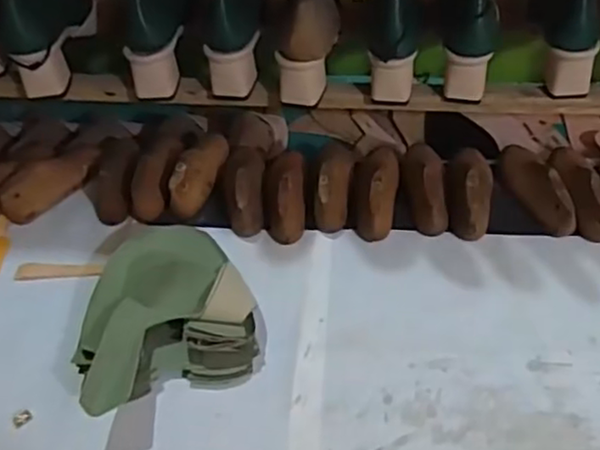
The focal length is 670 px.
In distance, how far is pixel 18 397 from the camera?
0.694 m

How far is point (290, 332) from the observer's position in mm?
705

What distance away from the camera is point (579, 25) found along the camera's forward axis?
0.672m

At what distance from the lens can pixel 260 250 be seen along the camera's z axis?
775mm

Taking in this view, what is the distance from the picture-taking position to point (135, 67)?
2.515ft

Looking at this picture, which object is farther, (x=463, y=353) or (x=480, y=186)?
(x=480, y=186)

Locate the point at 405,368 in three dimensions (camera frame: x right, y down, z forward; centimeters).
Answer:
(10.5, 14.2, 66.9)

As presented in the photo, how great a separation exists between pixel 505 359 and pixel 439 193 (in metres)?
0.196

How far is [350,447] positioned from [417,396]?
8.0 centimetres

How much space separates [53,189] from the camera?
0.848 meters

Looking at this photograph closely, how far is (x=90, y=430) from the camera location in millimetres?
662

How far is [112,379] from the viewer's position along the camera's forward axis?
2.071ft

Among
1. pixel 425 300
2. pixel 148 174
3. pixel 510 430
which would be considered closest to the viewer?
pixel 510 430

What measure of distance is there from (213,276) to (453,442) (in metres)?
0.282

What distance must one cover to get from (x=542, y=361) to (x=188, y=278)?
0.363 metres

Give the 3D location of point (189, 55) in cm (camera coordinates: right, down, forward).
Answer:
(-14.4, -22.2, 86.6)

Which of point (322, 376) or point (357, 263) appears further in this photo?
point (357, 263)

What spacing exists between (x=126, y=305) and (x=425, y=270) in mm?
316

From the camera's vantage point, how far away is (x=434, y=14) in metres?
0.746

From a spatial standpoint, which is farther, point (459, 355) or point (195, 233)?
point (195, 233)

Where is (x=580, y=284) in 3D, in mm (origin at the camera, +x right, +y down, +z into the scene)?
(302, 63, 706)

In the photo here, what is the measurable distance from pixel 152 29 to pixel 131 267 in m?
0.265

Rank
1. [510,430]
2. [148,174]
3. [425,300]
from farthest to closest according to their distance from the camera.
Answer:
[148,174] > [425,300] > [510,430]
